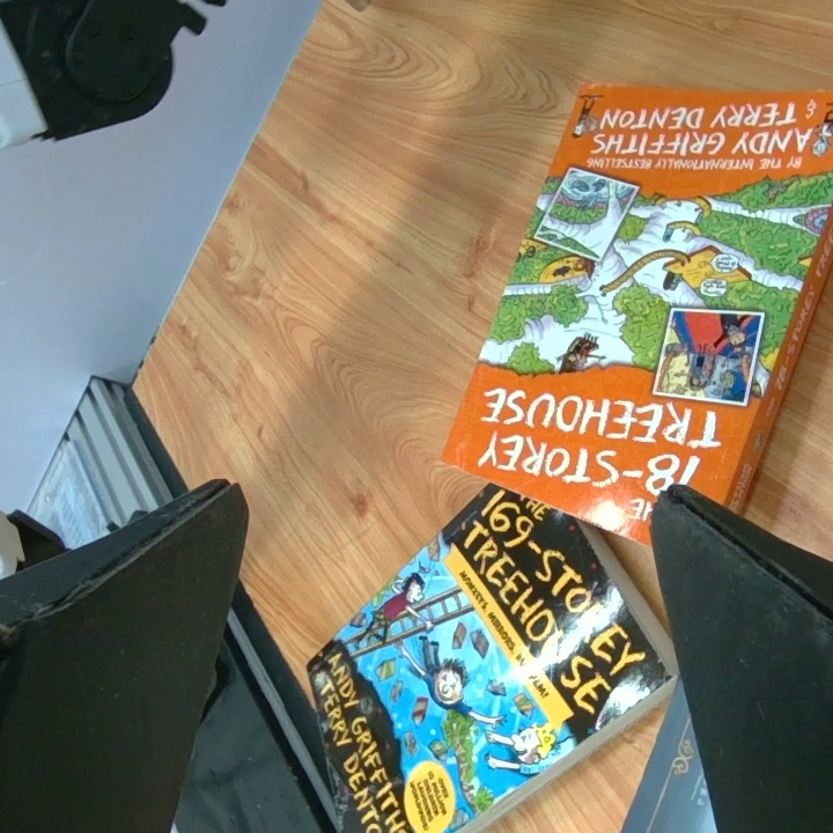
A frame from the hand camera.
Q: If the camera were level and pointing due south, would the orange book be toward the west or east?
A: west
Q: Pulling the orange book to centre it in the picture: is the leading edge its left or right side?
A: left
